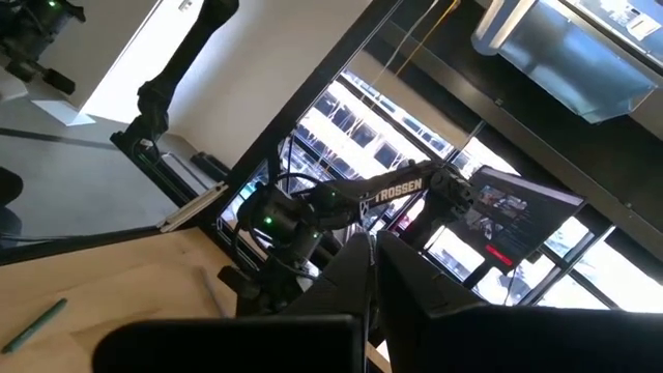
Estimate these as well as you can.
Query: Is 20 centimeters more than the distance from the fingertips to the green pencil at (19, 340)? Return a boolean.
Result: False
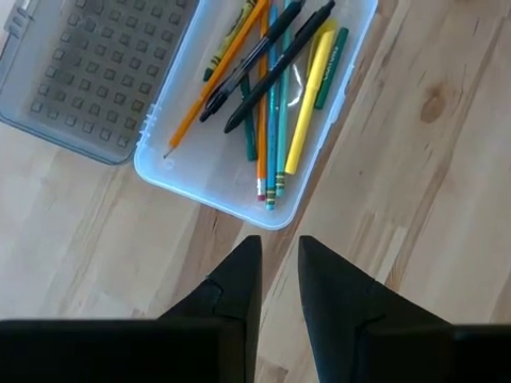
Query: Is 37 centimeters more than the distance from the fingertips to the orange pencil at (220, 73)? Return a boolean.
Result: True
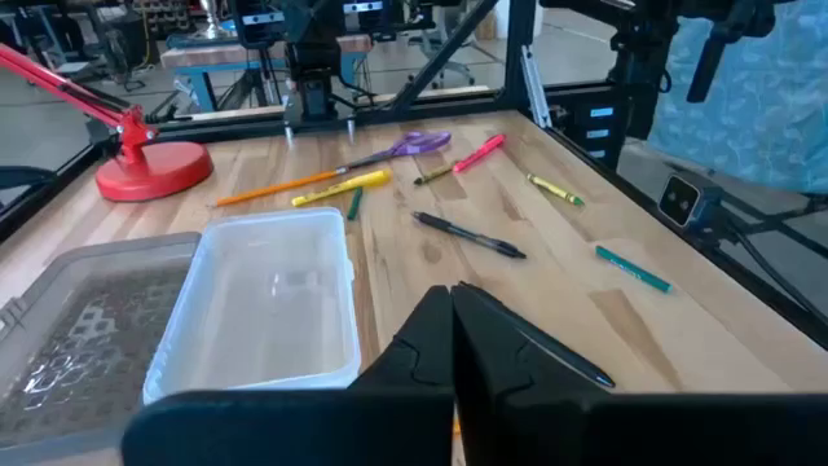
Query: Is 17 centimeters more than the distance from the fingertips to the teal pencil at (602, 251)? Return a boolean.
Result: False
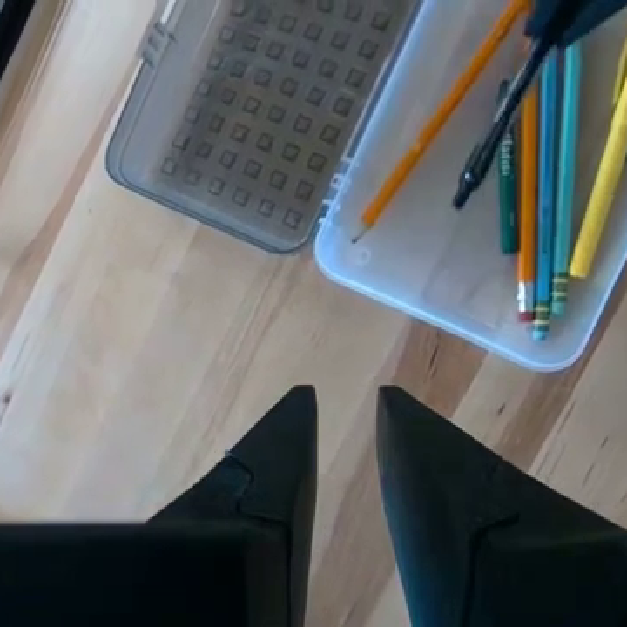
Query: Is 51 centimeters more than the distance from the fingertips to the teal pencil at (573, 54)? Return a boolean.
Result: True
